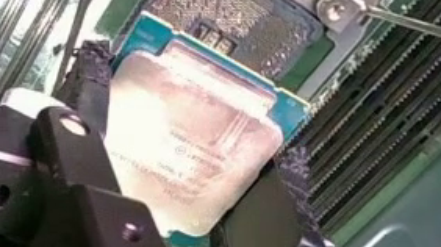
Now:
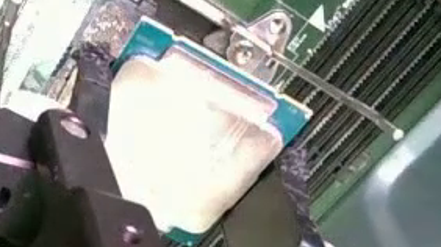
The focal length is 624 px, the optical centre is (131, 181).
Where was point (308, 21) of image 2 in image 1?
out of view
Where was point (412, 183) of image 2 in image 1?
out of view
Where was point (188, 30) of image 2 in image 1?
out of view
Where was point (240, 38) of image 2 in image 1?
out of view
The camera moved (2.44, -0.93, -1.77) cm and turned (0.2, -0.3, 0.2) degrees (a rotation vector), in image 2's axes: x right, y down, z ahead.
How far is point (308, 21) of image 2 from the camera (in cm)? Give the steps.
In image 1: out of view, so can't triangulate
Depth by eye ≈ 19.7 cm
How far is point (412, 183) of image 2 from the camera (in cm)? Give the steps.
In image 1: out of view, so can't triangulate
Depth by eye ≈ 21.1 cm
